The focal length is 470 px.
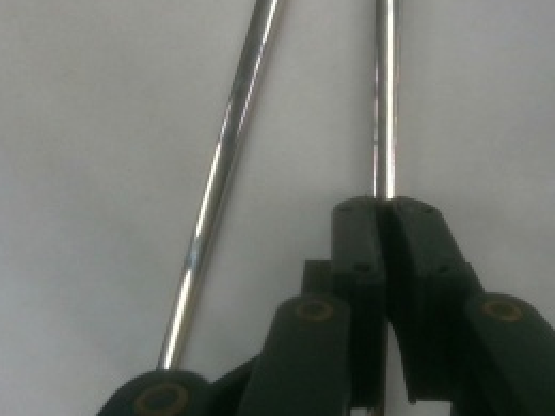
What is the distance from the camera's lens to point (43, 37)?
0.12 metres

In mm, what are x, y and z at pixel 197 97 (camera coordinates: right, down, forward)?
(-19, -27, 116)

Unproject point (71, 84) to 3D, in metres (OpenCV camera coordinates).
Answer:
(-0.050, -0.030, 0.120)

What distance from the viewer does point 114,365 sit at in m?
0.13

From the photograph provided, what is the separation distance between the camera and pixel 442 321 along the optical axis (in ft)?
0.22

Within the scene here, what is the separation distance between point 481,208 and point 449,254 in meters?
0.04

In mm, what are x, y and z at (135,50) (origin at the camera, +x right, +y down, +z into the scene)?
(-34, -38, 117)

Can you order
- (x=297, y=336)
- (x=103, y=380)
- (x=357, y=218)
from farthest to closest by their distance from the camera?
(x=103, y=380), (x=357, y=218), (x=297, y=336)

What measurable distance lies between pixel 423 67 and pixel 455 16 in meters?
0.01

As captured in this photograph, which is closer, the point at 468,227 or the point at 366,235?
the point at 366,235

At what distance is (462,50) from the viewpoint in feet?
0.34

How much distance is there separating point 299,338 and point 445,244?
0.03 meters

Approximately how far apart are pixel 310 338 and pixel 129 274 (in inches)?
3.01

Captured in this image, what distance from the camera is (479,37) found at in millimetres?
103

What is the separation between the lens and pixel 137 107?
0.389 feet

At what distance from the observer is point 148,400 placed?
0.184 feet

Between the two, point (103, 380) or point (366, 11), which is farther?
point (103, 380)

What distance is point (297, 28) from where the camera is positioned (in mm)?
110

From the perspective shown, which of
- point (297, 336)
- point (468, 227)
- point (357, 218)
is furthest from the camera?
point (468, 227)

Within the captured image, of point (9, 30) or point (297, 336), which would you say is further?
point (9, 30)

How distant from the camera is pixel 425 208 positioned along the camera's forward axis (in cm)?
8.8
